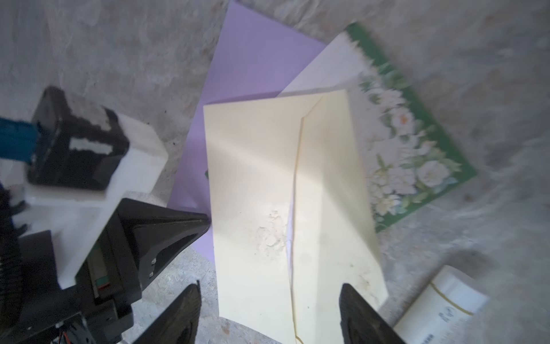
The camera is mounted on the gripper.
Would you say the white glue stick at [446, 304] or the cream envelope at [252, 178] is closer to the gripper's fingertips? the cream envelope
Answer right or left: where is the cream envelope at [252, 178] relative to the green floral card at [410, 134] in the photo? left
To put the white glue stick at [446, 304] at the green floral card at [410, 134], which way in the frame must it move? Answer with up or down. up
Would 44 mm of travel straight ahead put the fingertips further forward than the green floral card at [410, 134]? (Y/N) N
